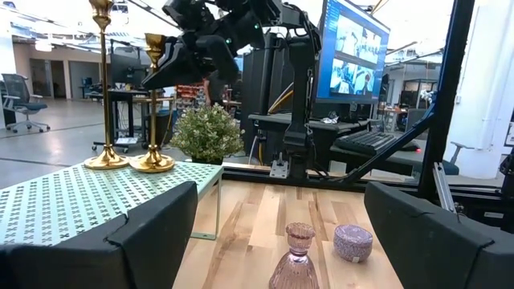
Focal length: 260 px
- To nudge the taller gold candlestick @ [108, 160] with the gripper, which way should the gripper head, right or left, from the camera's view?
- Left.
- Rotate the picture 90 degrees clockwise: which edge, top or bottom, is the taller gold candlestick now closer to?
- Top.
